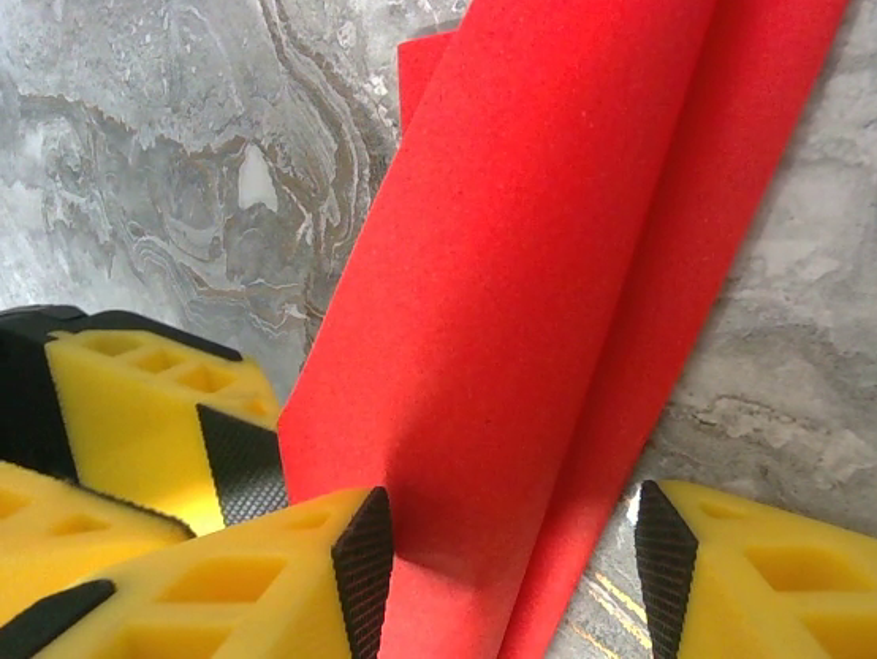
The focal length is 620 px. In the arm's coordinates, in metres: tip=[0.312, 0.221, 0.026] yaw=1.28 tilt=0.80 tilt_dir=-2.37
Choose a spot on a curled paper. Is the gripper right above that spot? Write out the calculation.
Curled paper: pixel (554, 216)
Going straight down, the gripper lands at: (515, 513)
Gap right in the picture ≈ 0.012 m
Gap up in the picture ≈ 0.044 m
Picture right, in the arm's axes = (cos(yaw), sin(yaw)) = (cos(1.28), sin(1.28)) = (0.287, 0.958)
Picture up, in the arm's axes = (-sin(yaw), cos(yaw)) = (-0.958, 0.287)
Move = gap right * picture right + gap up * picture up = 0.012 * (0.287, 0.958) + 0.044 * (-0.958, 0.287) = (-0.039, 0.024) m
Target = tip + move = (0.312, 0.221) + (-0.039, 0.024) = (0.273, 0.245) m
Distance to move = sqrt((-0.039)^2 + 0.024^2) = 0.046 m
Lined up (within 0.02 m)? 0.046 >= 0.02, so no
